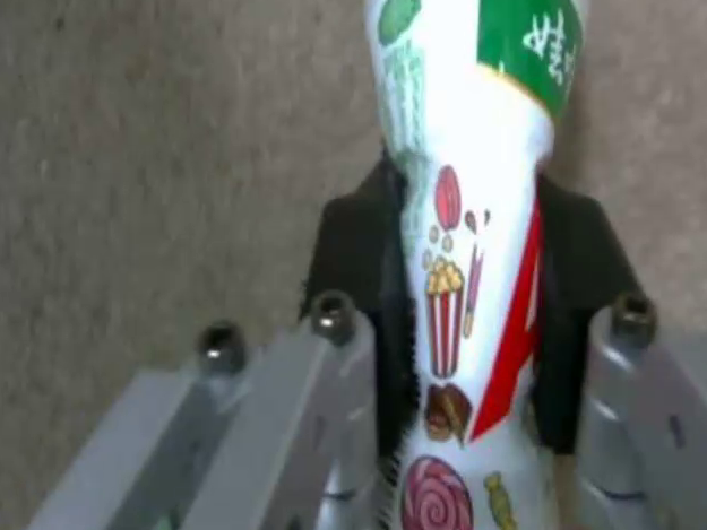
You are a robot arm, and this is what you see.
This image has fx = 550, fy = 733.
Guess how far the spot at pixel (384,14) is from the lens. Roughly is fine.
11 centimetres
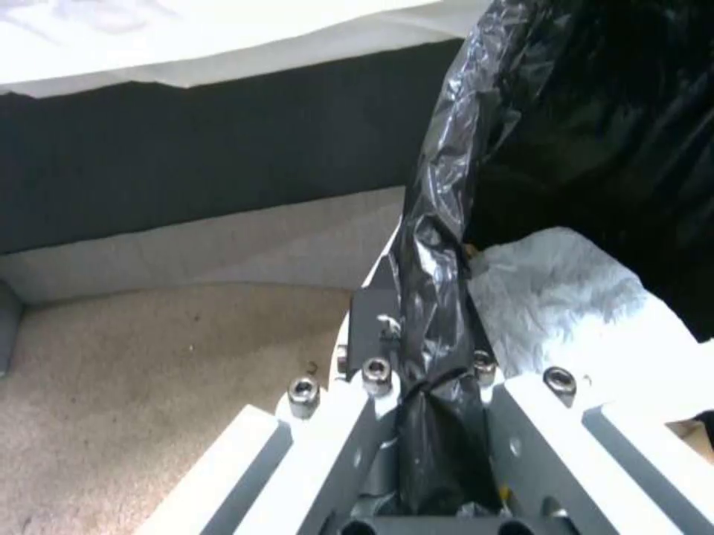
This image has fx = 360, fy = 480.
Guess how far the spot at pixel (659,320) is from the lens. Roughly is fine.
18 centimetres
